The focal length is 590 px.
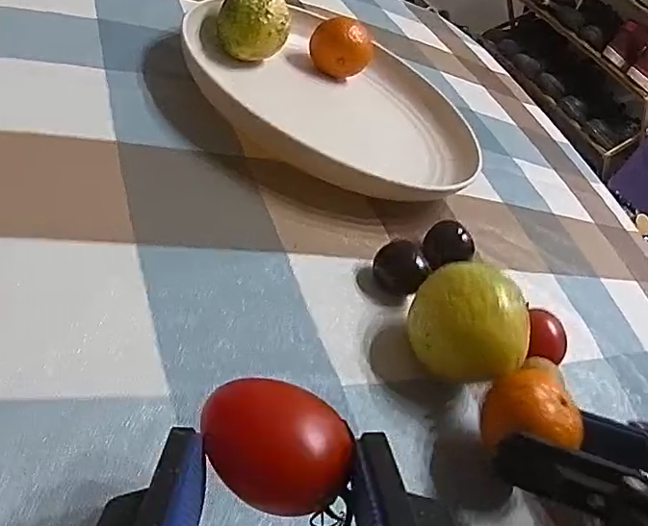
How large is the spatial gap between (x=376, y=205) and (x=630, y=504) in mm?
234

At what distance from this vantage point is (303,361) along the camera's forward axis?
24.6 cm

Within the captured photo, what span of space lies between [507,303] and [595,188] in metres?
0.453

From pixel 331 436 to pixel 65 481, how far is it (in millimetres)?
99

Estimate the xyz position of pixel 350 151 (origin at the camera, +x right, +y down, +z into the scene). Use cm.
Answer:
(1.8, -7.2, 37.7)

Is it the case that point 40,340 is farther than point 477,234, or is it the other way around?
point 477,234

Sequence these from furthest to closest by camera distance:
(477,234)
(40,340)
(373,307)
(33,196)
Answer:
(477,234), (373,307), (33,196), (40,340)

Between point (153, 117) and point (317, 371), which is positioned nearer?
point (317, 371)

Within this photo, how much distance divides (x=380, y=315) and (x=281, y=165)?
11.0cm

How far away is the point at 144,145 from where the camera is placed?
0.296 metres

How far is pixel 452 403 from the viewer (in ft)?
0.887

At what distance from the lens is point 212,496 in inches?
7.21

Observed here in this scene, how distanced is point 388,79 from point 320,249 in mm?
240

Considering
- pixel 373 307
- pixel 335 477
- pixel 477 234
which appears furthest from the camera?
pixel 477 234

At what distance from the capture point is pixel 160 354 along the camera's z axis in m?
0.213

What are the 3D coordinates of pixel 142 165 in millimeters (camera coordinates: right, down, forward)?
(-89, -49, 283)

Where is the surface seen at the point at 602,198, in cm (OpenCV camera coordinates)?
(31.2, -7.5, 61.0)

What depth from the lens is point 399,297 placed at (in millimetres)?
306

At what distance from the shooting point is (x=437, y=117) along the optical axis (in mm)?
462

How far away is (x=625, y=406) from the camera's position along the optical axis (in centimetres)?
34.9

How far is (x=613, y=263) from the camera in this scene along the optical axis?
0.499m

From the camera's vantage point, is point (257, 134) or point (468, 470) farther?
point (257, 134)
